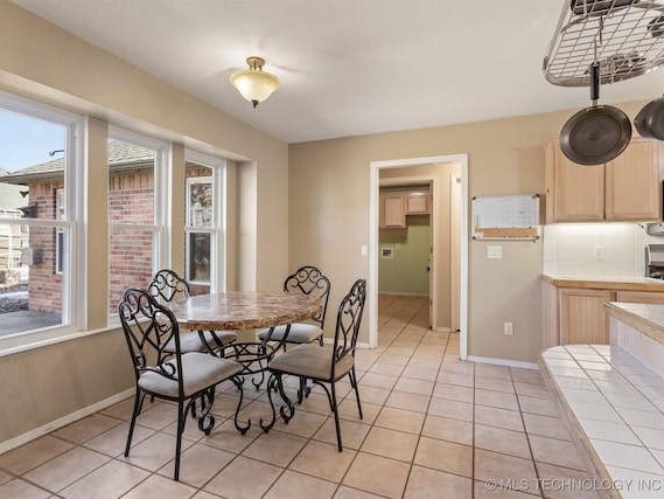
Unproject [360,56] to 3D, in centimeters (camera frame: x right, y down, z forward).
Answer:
(19, -129, 231)

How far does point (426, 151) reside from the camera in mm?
3737

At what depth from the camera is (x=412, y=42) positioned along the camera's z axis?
2.16m

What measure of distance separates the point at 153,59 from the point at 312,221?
7.86ft

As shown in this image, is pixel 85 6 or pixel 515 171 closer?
pixel 85 6

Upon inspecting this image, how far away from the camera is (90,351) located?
7.83 feet

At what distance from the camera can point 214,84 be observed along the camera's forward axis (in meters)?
2.70

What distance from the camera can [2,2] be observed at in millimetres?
1731

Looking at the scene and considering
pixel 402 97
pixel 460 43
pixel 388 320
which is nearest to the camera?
pixel 460 43

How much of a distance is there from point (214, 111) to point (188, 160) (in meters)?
0.56

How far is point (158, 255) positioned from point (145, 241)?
0.16m

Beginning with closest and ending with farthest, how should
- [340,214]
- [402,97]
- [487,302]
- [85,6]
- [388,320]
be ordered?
1. [85,6]
2. [402,97]
3. [487,302]
4. [340,214]
5. [388,320]

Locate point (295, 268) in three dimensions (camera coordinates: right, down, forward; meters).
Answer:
(-0.47, 0.24, 4.41)

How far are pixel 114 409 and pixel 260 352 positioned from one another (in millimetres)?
1088

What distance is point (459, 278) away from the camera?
4675 millimetres

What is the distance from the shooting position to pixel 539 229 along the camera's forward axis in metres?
3.34

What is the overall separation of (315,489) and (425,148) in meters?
3.24

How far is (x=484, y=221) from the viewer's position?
3.50 metres

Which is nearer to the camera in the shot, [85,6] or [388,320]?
[85,6]

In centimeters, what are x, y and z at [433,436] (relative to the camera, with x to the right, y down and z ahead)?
(63, 116, 216)

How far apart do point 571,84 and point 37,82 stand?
2895 mm

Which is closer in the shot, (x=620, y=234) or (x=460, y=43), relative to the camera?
(x=460, y=43)

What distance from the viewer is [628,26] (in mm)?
1944
